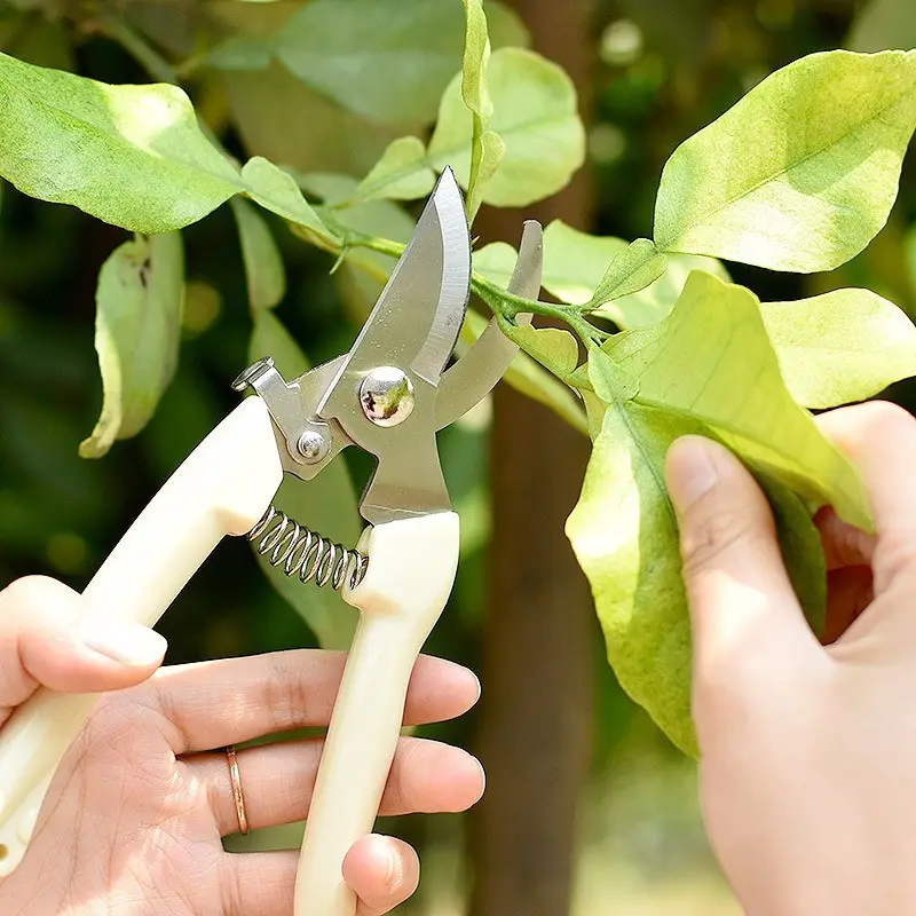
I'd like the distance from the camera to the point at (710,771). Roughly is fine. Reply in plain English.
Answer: The point at (710,771) has a depth from the camera of 33 centimeters.
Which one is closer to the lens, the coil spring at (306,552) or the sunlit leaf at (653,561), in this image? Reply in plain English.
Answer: In the comparison between the coil spring at (306,552) and the sunlit leaf at (653,561), the closer to the camera is the sunlit leaf.
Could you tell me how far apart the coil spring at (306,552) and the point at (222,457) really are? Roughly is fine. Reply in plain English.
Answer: As the crow flies, the coil spring at (306,552) to the point at (222,457) is 4 centimeters.
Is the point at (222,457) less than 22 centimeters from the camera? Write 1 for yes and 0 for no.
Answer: 0
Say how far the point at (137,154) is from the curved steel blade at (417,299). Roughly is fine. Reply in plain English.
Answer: The 3D distance between the point at (137,154) and the curved steel blade at (417,299) comes to 7 centimeters.
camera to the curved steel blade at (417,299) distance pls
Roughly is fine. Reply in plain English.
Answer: The image puts the curved steel blade at (417,299) at a depth of 39 centimeters.
